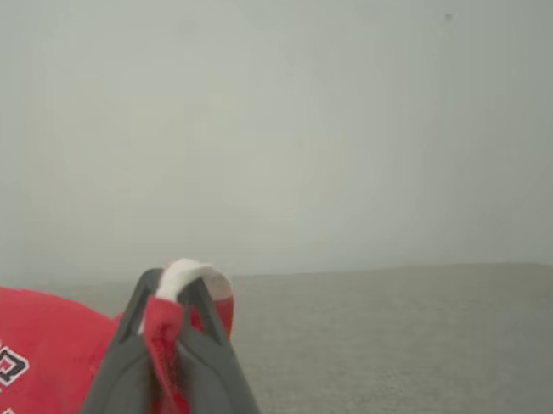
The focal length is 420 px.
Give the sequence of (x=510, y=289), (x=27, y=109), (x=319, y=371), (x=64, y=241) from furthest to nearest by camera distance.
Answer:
(x=64, y=241)
(x=27, y=109)
(x=510, y=289)
(x=319, y=371)

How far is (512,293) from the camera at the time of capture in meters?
0.38

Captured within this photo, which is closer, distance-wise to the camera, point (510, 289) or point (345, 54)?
point (510, 289)

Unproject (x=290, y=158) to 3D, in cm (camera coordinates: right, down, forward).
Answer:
(1.4, -5.5, 50.2)

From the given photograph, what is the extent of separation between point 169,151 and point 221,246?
0.13 m

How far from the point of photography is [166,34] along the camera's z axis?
17.63 inches

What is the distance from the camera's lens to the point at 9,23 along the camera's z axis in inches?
16.54

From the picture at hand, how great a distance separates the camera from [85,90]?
45.0 centimetres

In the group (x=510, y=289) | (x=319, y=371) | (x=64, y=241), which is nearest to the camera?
(x=319, y=371)

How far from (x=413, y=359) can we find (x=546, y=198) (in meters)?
0.38

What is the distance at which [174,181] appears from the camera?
49.2cm

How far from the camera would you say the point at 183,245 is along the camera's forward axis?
51.4cm

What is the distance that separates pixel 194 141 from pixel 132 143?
7.3cm

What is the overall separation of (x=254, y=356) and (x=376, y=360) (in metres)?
0.08

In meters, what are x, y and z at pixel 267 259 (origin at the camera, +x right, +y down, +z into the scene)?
(-0.012, 0.066, 0.534)

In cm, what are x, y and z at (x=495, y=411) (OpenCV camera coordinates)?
(11.9, 11.1, 23.7)

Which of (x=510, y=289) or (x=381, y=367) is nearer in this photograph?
(x=381, y=367)

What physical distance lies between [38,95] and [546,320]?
520 mm

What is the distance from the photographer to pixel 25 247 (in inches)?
19.20

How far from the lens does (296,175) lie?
1.669 feet

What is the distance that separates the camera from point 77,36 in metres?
0.43

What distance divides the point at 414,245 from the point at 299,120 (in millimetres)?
212

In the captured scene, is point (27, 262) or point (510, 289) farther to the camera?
point (27, 262)
